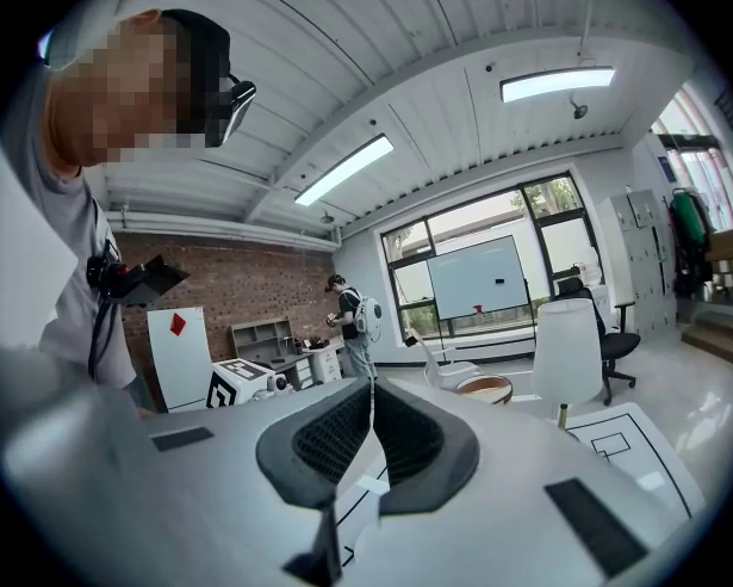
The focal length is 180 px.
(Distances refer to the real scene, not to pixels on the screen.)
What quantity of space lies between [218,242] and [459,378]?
3118 millimetres

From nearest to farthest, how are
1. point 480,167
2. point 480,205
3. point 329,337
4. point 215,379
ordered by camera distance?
1. point 215,379
2. point 480,167
3. point 480,205
4. point 329,337

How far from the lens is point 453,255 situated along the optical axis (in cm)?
220.5

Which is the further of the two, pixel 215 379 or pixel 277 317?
pixel 277 317

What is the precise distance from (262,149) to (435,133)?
180.5 cm

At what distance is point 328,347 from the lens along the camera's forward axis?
2717 mm

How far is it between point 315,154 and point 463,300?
2.362 meters

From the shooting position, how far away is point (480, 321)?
2640mm

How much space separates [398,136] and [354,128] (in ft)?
1.617

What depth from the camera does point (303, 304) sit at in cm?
303.2

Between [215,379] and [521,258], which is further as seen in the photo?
[521,258]

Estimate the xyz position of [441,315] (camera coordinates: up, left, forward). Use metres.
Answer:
(-0.308, -1.032, 2.364)

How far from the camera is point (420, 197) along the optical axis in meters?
2.607

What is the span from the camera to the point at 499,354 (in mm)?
2220

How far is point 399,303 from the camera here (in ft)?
11.122

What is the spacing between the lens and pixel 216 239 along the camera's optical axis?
2.013 meters

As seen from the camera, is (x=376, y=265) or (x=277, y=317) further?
(x=376, y=265)

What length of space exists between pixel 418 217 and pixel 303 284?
7.836ft

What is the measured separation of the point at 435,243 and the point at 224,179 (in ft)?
10.442

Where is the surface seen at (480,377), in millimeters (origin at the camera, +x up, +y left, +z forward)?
(-202, -270, 364)

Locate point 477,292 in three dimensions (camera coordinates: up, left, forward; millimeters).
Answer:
(1, -1416, 2087)

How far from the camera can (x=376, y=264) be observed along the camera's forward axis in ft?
10.934

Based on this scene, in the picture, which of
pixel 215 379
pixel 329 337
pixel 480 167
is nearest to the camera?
pixel 215 379
